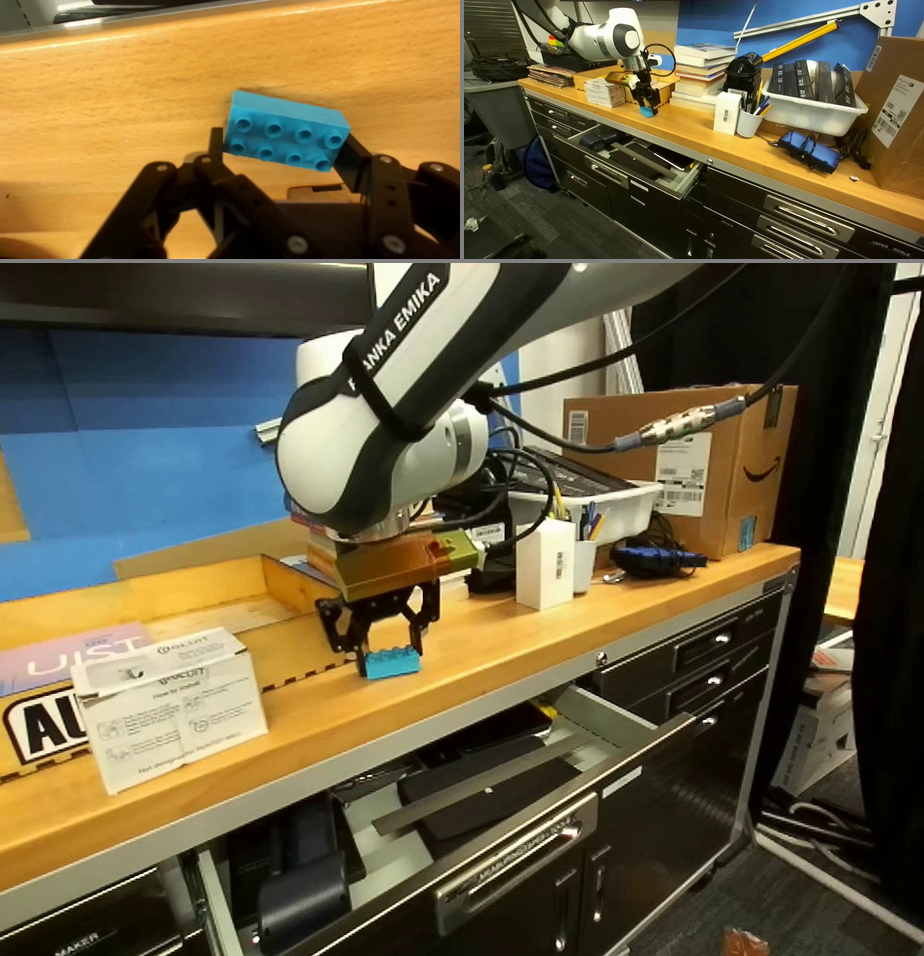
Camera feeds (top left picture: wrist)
grip width for the light-blue studded block at x=287, y=138 (m): 0.04
longest side of the light-blue studded block at x=287, y=138 (m): 0.06
the wooden counter at x=125, y=89 camera depth (m): 0.17
